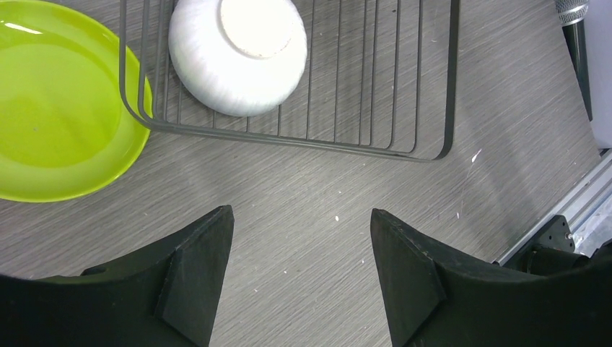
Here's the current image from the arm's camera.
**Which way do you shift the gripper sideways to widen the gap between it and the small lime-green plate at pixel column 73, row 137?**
right

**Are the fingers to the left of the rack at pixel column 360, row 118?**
yes

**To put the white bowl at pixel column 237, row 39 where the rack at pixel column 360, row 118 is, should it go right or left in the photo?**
right

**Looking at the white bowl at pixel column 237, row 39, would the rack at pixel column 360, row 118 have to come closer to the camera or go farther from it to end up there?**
closer

